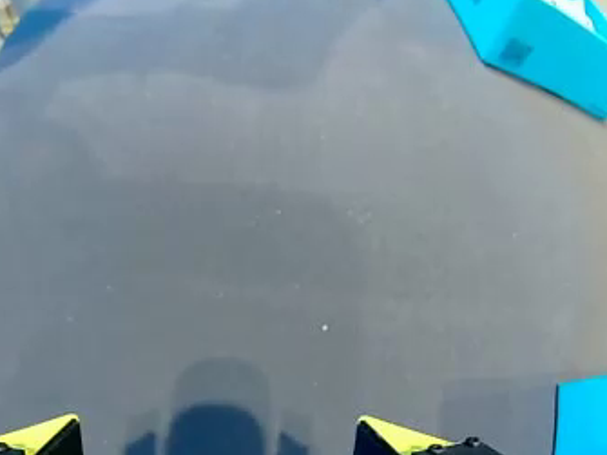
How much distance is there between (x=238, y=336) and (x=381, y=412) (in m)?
0.12

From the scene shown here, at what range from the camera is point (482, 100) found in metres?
0.42

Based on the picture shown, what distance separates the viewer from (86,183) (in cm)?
28.4

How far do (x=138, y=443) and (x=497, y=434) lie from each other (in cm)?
28.9

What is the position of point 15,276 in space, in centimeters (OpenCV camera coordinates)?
(-22.7, 3.3, 23.9)

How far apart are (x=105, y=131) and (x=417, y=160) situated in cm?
29.2

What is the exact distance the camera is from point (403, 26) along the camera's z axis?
0.46m

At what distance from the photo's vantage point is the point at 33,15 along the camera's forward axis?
380 millimetres

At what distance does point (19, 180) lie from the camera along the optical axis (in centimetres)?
27.4

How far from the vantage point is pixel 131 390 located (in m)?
0.23

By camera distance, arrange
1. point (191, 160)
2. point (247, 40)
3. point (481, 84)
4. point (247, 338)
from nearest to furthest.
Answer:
point (247, 338) < point (191, 160) < point (247, 40) < point (481, 84)

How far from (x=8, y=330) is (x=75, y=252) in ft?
0.28

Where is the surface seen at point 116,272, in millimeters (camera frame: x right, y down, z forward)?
(-138, 32, 259)

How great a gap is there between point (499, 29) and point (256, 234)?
43.3cm

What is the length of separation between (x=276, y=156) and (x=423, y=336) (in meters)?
0.19

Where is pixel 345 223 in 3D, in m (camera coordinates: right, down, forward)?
(0.034, -0.003, 0.310)

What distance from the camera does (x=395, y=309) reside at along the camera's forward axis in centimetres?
28.8

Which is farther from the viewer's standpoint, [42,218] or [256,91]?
[256,91]

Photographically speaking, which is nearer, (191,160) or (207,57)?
(191,160)

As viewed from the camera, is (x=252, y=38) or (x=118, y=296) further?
(x=252, y=38)

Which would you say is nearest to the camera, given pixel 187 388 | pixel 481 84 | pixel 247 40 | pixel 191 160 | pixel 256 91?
pixel 187 388

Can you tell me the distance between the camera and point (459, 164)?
1.201ft

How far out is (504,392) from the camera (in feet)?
0.91
